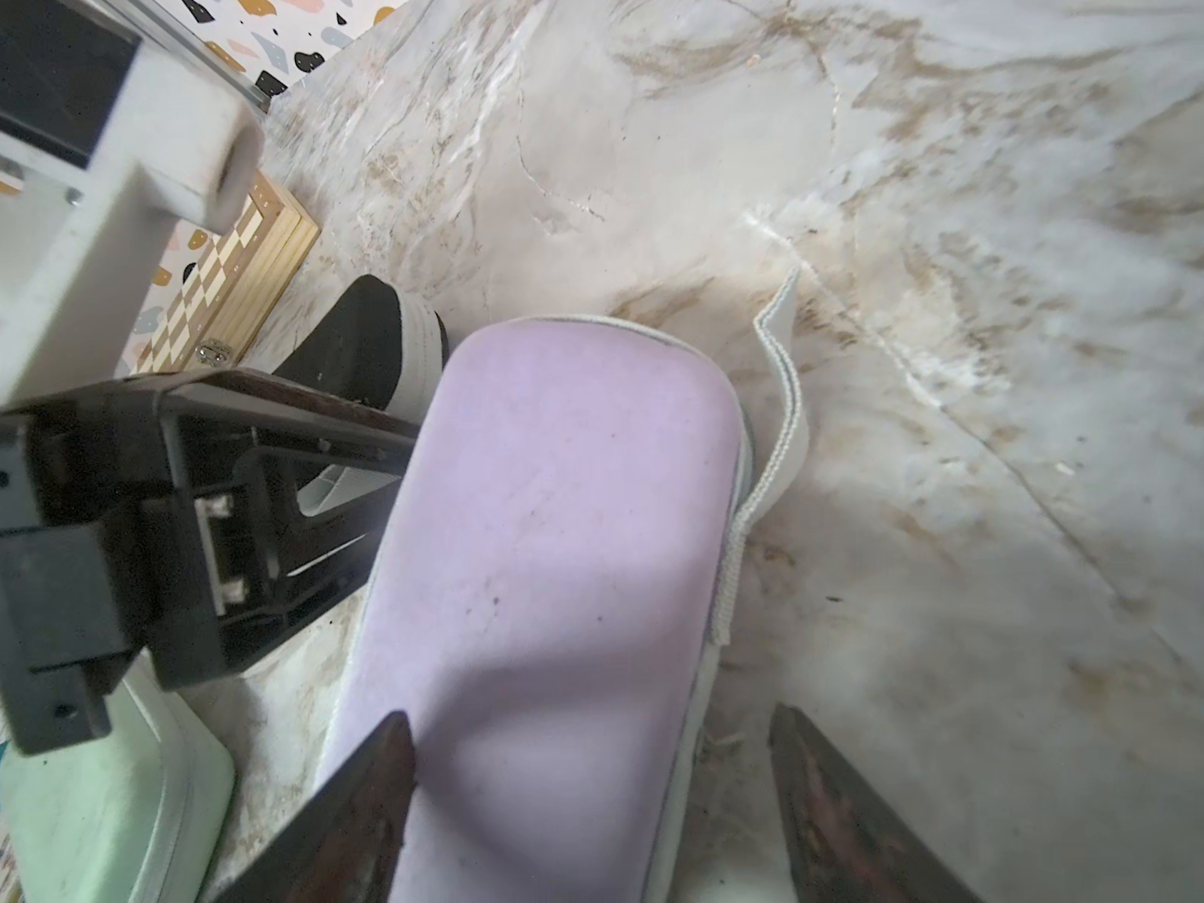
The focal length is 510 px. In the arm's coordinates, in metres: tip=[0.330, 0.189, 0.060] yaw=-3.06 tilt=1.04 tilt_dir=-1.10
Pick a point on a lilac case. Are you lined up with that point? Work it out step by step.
Lilac case: at (545, 628)
Going straight down, the gripper lands at: (596, 736)
Gap right in the picture: about -0.008 m
Gap up in the picture: about 0.018 m
Picture right, in the arm's axes = (cos(yaw), sin(yaw)) = (cos(-3.06), sin(-3.06)) = (-0.997, -0.082)
Picture up, in the arm's axes = (-sin(yaw), cos(yaw)) = (0.082, -0.997)
Move = gap right * picture right + gap up * picture up = -0.008 * (-0.997, -0.082) + 0.018 * (0.082, -0.997) = (0.009, -0.017) m
New position = tip + move = (0.330, 0.189) + (0.009, -0.017) = (0.339, 0.172) m
Distance to move = sqrt(0.009^2 + (-0.017)^2) = 0.019 m
Lined up (within 0.02 m)? 0.019 < 0.02, so yes
